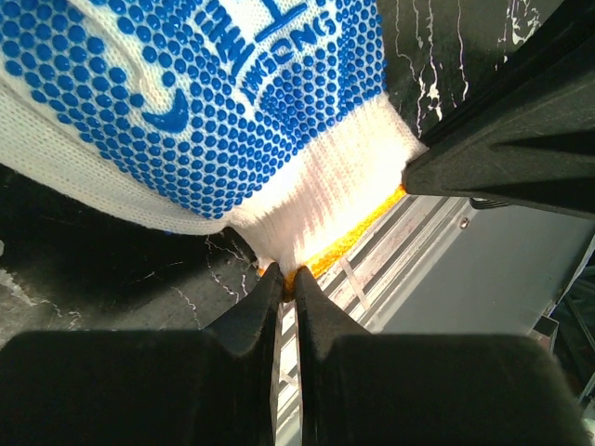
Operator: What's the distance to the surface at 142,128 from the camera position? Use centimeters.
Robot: 9.5 cm
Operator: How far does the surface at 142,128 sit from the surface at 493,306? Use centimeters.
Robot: 43.9 cm
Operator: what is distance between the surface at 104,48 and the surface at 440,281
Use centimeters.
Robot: 28.8 cm
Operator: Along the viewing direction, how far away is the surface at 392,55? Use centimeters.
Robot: 17.6 cm
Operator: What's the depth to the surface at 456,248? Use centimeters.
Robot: 30.0 cm
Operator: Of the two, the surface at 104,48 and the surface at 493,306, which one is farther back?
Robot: the surface at 493,306
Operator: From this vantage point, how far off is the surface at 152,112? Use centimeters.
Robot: 9.4 cm
